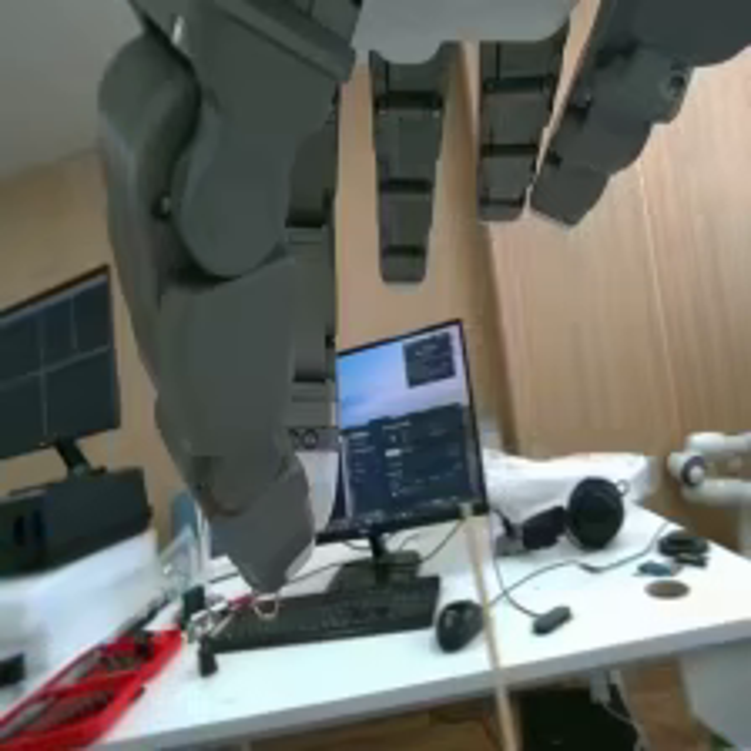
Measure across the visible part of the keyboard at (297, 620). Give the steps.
Real size ≈ 41.9 cm
Edge pixels: (221, 632), (436, 601)
Size in the image = √((436 - 221)² + (632 - 601)²) = 217 px
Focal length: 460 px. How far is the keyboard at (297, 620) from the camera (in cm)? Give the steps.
Depth = focal length · real size / size in the image = 460 · 41.9 / 217 = 88.8 cm
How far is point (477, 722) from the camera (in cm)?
164.8
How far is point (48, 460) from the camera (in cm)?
259.5
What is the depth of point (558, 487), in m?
1.016
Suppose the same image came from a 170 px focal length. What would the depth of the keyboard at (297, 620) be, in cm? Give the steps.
Depth = focal length · real size / size in the image = 170 · 41.9 / 217 = 32.8 cm
